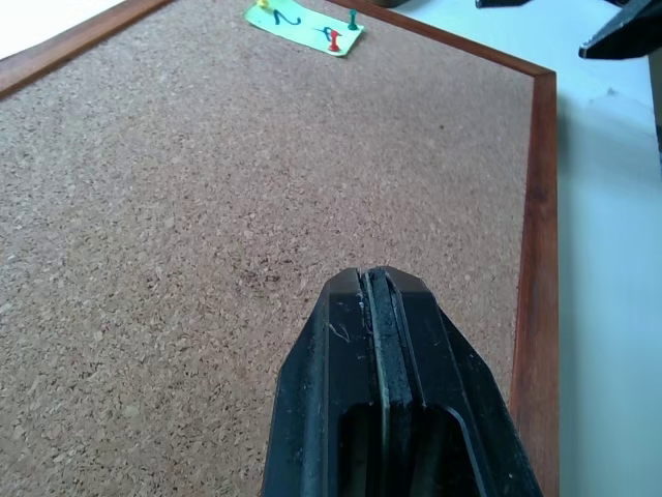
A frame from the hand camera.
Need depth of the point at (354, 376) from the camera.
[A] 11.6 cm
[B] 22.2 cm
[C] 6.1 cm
C
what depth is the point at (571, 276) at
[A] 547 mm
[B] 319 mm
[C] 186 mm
C
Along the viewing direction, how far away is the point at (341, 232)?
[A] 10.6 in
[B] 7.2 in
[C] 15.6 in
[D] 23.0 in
B
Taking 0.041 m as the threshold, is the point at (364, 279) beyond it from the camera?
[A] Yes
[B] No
A
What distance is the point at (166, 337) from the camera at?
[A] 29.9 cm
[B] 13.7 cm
B
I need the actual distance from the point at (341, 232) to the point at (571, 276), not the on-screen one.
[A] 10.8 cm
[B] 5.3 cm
A
